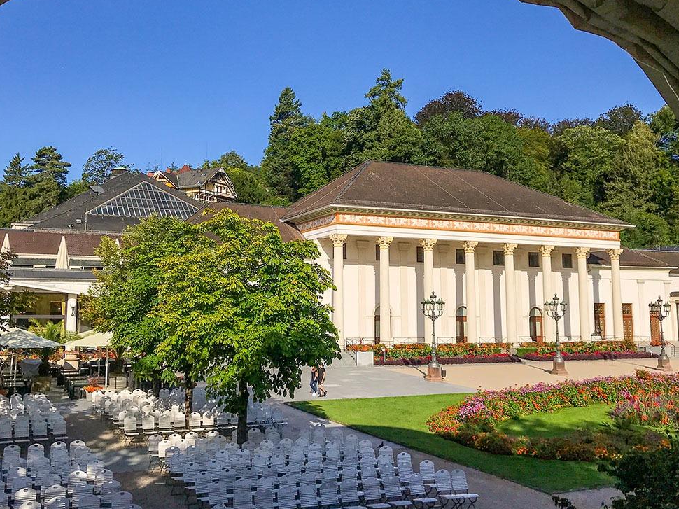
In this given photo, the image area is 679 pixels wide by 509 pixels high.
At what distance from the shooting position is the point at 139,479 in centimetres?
1541

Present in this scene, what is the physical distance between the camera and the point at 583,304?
54.9m

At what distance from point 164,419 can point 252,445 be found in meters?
4.82

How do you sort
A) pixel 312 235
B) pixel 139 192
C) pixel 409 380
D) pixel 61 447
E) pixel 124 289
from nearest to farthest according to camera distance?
pixel 61 447
pixel 124 289
pixel 409 380
pixel 312 235
pixel 139 192

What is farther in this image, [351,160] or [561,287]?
[351,160]

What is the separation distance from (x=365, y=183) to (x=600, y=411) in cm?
2896

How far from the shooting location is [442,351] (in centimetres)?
4334

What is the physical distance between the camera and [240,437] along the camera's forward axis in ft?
56.2

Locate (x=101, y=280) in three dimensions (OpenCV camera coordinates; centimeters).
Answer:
(-1245, 135, 3386)

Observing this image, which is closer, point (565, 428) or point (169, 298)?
point (169, 298)

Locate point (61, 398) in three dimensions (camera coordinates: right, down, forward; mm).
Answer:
(-11655, 6047, 27275)

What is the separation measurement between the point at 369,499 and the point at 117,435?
10105 millimetres

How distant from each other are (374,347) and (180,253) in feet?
79.4

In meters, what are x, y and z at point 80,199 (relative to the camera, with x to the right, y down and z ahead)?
(-27.89, -5.88, 69.35)

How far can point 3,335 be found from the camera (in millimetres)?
26640

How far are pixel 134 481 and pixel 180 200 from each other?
57713 mm

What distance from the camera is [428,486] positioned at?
14.4 metres

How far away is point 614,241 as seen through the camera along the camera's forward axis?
5578 centimetres

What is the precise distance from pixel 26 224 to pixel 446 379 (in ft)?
171

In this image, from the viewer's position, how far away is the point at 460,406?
23.1m

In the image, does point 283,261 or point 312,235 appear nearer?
point 283,261

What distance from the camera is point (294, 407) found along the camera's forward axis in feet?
84.5

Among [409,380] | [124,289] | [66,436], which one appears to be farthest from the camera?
[409,380]
